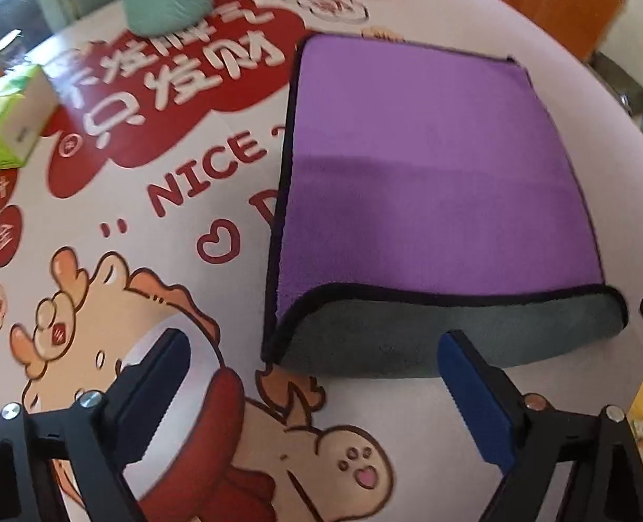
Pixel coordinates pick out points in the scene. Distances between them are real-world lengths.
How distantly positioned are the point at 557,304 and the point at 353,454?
0.587 feet

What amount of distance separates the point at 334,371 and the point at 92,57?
44.5 cm

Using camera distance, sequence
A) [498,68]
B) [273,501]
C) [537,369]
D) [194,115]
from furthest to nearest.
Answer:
[498,68] > [194,115] > [537,369] > [273,501]

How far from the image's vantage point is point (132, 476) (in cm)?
14.5

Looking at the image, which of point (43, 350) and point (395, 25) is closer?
point (43, 350)

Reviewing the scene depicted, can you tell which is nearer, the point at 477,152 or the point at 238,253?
the point at 238,253

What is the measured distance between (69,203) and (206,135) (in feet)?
0.43

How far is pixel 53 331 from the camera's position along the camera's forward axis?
0.555 feet

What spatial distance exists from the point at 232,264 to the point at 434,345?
132 millimetres

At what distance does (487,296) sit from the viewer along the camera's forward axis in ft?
0.66

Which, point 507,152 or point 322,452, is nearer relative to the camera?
point 322,452

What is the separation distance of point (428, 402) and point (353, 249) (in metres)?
0.11

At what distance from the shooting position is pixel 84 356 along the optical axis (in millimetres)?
168

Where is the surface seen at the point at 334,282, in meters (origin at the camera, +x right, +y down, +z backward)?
(0.007, 0.012, -0.180)

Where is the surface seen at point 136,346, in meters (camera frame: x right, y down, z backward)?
(-0.116, 0.055, -0.175)

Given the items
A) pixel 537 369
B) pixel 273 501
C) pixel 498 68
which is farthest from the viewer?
pixel 498 68

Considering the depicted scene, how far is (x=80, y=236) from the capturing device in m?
0.20

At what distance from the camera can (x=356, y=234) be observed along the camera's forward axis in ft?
0.68

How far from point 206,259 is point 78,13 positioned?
2.006ft

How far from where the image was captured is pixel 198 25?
0.29m

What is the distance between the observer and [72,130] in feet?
0.75

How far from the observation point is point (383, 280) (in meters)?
0.20

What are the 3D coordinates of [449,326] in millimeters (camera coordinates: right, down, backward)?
(77, 40, -182)
